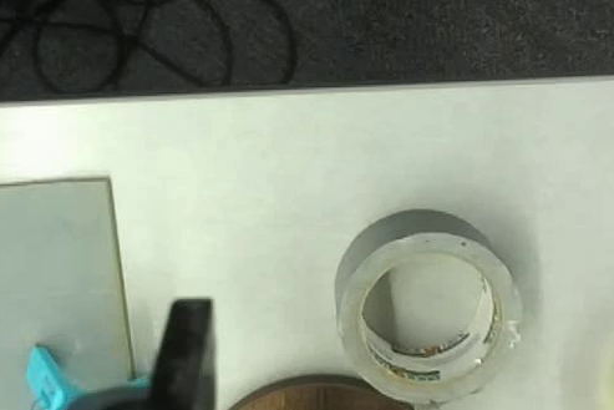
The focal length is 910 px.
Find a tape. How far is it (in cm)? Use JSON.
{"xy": [422, 375], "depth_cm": 53.5}
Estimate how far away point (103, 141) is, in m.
0.549
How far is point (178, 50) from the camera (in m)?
1.323
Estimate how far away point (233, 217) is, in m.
0.558
